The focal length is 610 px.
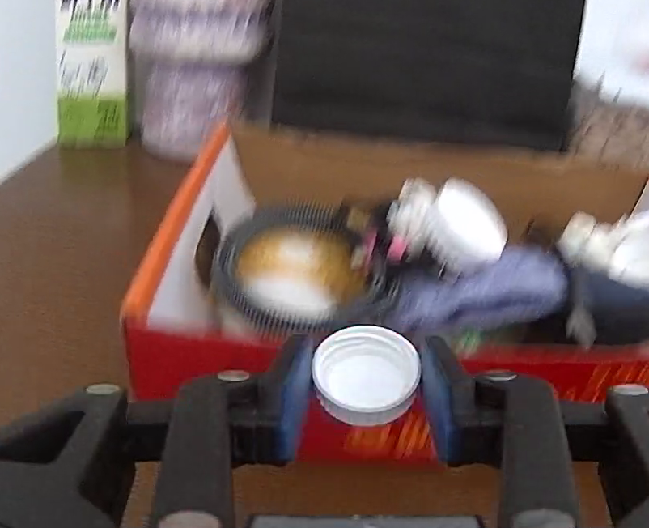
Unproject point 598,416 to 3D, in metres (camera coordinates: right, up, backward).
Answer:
(0.046, -0.027, -0.094)

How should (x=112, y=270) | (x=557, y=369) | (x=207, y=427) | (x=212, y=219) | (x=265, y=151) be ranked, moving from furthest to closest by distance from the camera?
(x=265, y=151) → (x=112, y=270) → (x=212, y=219) → (x=557, y=369) → (x=207, y=427)

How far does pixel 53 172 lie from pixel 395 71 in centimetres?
31.1

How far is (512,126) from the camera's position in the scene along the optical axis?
0.493m

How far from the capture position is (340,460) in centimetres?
24.8

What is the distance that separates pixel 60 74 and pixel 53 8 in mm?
135

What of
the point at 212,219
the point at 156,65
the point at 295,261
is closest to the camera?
the point at 295,261

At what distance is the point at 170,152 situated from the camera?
0.543m

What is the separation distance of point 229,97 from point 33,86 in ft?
0.939

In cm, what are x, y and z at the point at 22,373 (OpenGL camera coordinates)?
(-15.4, -5.9, -27.8)

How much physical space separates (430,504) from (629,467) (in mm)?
173

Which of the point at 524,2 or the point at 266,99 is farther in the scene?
the point at 266,99

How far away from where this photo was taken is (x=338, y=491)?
239mm

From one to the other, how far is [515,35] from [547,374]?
1.113 ft

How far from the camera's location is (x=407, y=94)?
1.620ft

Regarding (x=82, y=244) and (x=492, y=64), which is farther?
(x=492, y=64)

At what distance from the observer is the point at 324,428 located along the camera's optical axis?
23.6cm

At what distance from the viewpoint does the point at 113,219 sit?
429mm

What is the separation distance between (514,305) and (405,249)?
0.199 feet

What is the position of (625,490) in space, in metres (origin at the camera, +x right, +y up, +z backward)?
(0.043, -0.034, -0.077)

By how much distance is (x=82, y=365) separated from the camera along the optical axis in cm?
29.0

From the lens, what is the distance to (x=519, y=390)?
101 millimetres

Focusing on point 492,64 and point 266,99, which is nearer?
point 492,64
